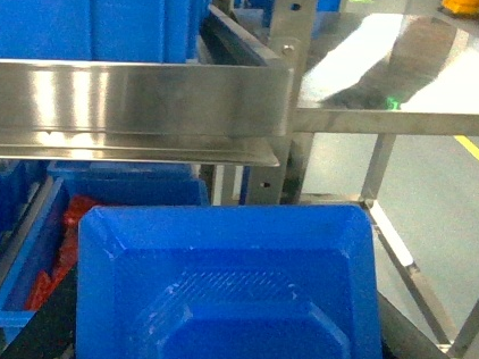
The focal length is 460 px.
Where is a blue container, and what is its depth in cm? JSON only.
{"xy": [218, 312], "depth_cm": 6.1}
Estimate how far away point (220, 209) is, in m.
0.070
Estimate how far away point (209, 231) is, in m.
0.065
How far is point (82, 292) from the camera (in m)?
0.066
